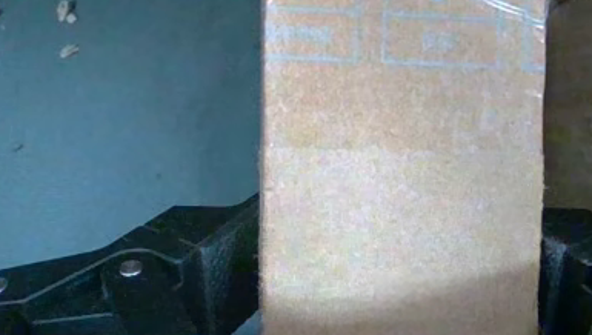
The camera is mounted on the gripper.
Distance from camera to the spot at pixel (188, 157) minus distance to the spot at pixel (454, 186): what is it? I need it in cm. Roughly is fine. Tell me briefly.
Roughly 17 cm farther from the camera.
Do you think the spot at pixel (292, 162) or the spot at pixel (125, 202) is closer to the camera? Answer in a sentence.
The spot at pixel (292, 162) is nearer.
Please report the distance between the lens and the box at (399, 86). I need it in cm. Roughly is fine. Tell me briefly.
About 11 cm.
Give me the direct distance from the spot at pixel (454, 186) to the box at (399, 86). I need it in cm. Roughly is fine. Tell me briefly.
~2 cm
